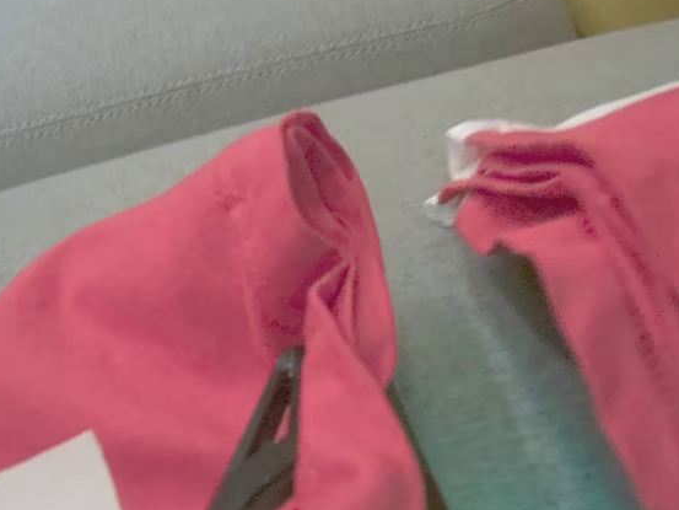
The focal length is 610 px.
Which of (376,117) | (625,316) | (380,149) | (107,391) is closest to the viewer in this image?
(625,316)

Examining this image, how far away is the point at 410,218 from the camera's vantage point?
0.602ft

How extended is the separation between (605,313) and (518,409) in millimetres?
39

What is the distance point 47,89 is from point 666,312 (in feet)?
1.330

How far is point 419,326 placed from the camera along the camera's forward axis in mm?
149

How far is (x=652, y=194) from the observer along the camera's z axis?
3.98 inches

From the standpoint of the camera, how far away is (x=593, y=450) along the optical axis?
118mm

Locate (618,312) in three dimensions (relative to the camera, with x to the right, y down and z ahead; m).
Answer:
(0.044, 0.009, 0.096)

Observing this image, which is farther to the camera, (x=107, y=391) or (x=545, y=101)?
(x=545, y=101)

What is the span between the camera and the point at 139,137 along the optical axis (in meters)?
0.391

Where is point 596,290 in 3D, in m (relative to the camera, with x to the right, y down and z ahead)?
(0.042, 0.006, 0.099)

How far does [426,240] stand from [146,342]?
0.284 feet

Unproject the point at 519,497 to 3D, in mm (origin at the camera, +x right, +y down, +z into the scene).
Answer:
(35, 46, 112)

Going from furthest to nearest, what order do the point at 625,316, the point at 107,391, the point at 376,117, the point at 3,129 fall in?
the point at 3,129
the point at 376,117
the point at 107,391
the point at 625,316

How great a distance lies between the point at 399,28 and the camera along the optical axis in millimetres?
399

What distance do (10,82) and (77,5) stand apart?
0.085 meters

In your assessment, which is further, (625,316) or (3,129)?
(3,129)

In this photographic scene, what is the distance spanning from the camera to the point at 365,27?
1.309ft

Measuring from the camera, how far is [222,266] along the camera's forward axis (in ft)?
0.382

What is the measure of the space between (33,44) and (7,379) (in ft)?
1.228

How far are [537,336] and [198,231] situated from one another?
81 millimetres

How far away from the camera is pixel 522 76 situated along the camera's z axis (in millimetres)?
264

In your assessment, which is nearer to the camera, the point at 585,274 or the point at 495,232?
the point at 585,274
